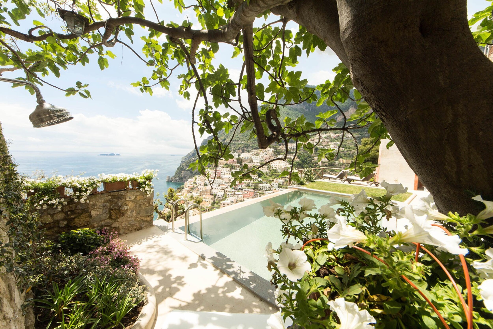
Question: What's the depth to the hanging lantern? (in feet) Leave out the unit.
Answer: 6.2

